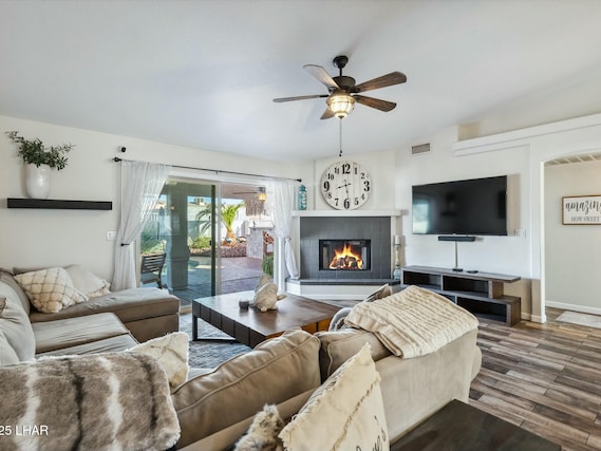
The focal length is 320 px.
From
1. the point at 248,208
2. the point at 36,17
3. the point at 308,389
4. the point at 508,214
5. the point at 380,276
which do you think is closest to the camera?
the point at 308,389

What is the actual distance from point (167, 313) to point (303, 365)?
269 centimetres

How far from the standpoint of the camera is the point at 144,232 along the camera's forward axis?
4.40 metres

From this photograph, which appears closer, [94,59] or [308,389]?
[308,389]

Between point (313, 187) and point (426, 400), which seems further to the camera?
point (313, 187)

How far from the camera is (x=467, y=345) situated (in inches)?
59.2

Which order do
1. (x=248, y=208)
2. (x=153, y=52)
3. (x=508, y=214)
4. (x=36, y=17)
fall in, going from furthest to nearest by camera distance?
(x=248, y=208) > (x=508, y=214) > (x=153, y=52) > (x=36, y=17)

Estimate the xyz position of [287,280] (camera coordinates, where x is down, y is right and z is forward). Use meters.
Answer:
(0.98, -0.22, 5.65)

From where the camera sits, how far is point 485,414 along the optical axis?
3.94ft

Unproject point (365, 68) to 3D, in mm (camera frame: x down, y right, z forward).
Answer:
(-1481, 620, 2954)

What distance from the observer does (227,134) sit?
169 inches

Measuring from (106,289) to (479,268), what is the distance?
189 inches

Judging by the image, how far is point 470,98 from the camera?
3.77m

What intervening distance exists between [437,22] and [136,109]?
2985mm

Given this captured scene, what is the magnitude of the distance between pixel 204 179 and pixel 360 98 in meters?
2.98

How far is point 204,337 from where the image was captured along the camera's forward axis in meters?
3.50

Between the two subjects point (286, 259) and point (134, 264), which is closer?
point (134, 264)

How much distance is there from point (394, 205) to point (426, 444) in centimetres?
464

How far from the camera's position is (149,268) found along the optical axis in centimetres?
443

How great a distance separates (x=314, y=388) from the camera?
3.42 feet

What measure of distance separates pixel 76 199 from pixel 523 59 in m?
5.08

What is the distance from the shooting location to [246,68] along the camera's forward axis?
9.12 feet

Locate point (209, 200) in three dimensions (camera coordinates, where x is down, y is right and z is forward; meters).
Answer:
(-0.40, -1.41, 4.99)
